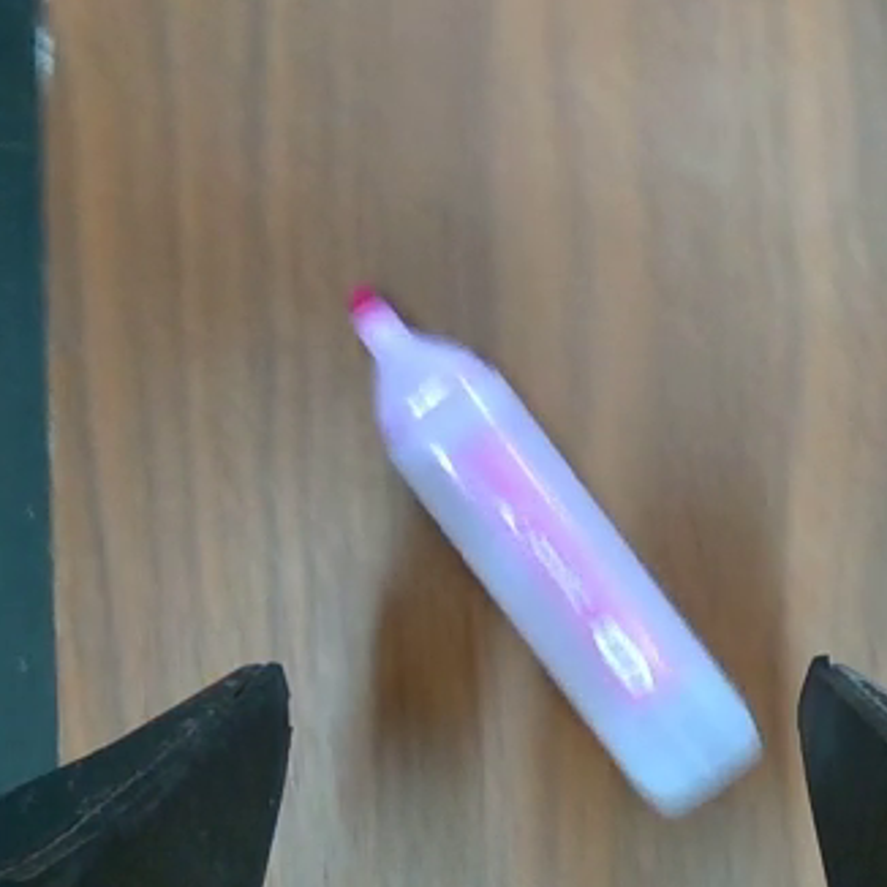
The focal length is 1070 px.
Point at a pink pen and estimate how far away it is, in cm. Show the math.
Position in the image: (469, 447)
Edge pixels: (354, 294), (719, 785)
Size in the image = √((719 - 354)² + (785 - 294)²) = 612 px
Real size ≈ 10.5 cm
Depth = focal length × real size / size in the image = 1070 × 10.5 / 612 = 18.4 cm
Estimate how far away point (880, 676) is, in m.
0.192
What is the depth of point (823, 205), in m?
0.186
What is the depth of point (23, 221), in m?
0.190
